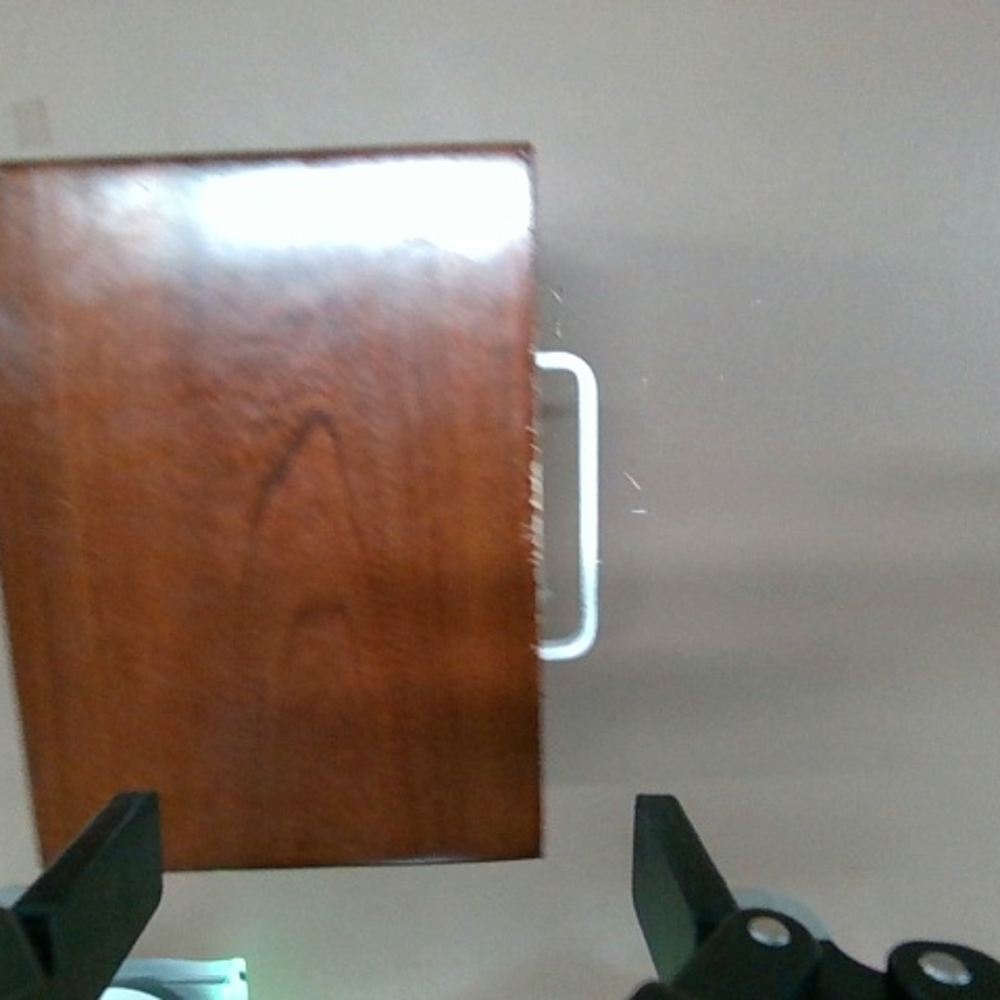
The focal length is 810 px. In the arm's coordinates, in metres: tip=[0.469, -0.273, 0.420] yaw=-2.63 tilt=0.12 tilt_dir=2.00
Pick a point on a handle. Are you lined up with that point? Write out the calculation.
Handle: pixel (588, 507)
Spot straight below the gripper: (432, 545)
Error right in the image ≈ 0.106 m
Error up in the image ≈ -0.027 m (as if seen from straight overhead; perspective puts the point's pixel above the landing spot)
Image right, in the arm's axes = (cos(yaw), sin(yaw)) = (cos(-2.63), sin(-2.63)) = (-0.872, -0.490)
Image up, in the arm's axes = (-sin(yaw), cos(yaw)) = (0.490, -0.872)
Move = error right · image right + error up · image up = 0.106 · (-0.872, -0.490) + (-0.027) · (0.490, -0.872) = (-0.106, -0.028) m
Goal = tip + move = (0.469, -0.273) + (-0.106, -0.028) = (0.363, -0.301) m
Length of the move = √((-0.106)² + (-0.028)²) = 0.110 m
Lined up (within 0.02 m)? 0.110 ≥ 0.02, so no
